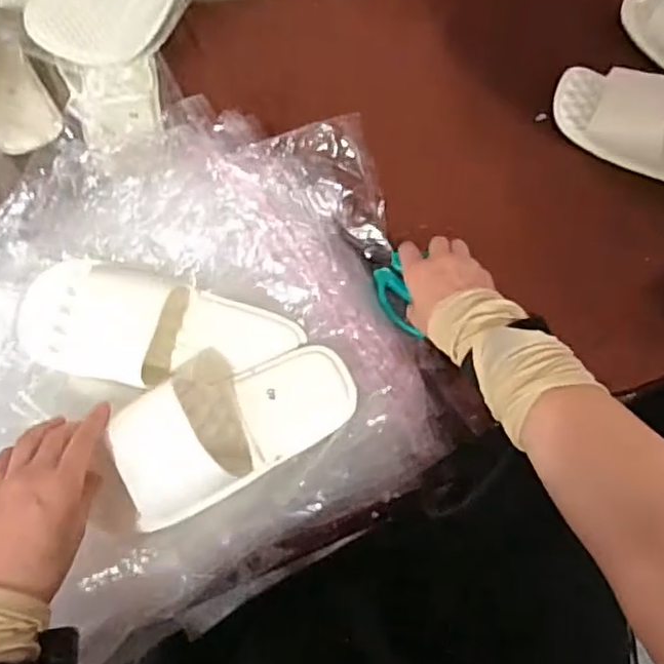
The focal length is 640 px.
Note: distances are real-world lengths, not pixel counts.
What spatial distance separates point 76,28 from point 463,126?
1.287 feet

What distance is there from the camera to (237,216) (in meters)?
0.588

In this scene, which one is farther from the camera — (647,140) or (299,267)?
(647,140)

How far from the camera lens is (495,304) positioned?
493 mm

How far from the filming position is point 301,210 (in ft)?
1.949

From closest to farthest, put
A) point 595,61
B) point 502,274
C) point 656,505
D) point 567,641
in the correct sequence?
1. point 656,505
2. point 567,641
3. point 502,274
4. point 595,61

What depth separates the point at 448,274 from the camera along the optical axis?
528 mm

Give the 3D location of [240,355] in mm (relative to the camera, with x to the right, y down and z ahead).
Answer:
(-79, 21, 556)

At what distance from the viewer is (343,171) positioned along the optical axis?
0.631m

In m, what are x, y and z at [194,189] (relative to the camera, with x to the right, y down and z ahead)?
(-0.121, -0.125, 0.580)

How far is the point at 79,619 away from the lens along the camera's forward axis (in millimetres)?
452

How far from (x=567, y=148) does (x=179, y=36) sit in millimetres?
451

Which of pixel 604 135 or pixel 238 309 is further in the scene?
pixel 604 135

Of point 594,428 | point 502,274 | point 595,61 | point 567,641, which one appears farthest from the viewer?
point 595,61

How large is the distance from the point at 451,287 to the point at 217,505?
0.259m

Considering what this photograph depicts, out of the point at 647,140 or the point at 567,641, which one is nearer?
the point at 567,641

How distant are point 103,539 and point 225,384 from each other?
0.153 metres

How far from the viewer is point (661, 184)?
672 mm

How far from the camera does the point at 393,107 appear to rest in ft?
2.396

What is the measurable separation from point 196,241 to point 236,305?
0.068 m

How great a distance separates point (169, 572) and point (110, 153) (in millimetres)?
348

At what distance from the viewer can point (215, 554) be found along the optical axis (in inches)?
19.93

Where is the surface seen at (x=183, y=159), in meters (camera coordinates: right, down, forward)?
(-0.129, -0.149, 0.574)
